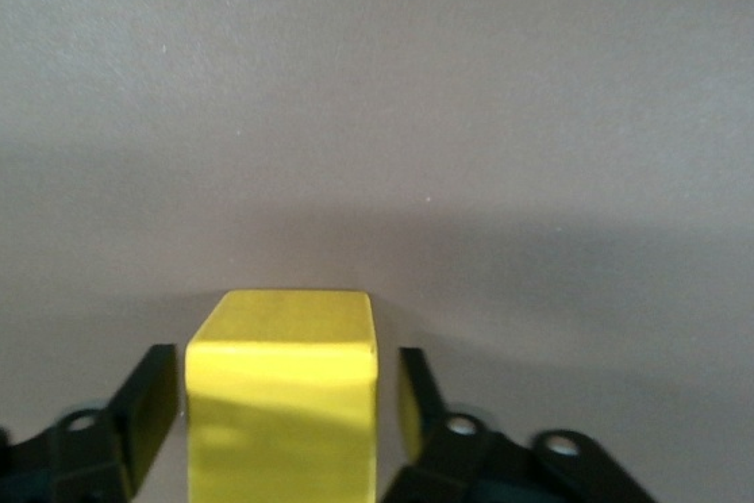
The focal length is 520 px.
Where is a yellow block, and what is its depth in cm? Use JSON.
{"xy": [281, 361], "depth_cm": 13.3}
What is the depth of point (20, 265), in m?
0.18
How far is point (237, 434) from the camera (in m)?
0.13
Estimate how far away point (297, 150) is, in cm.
17.9
